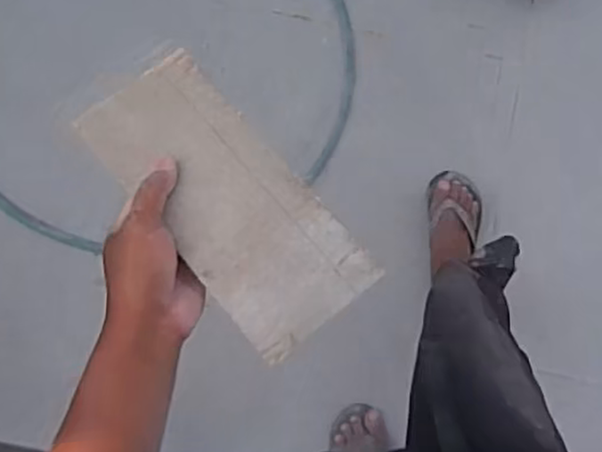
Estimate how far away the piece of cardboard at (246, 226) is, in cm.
49.0
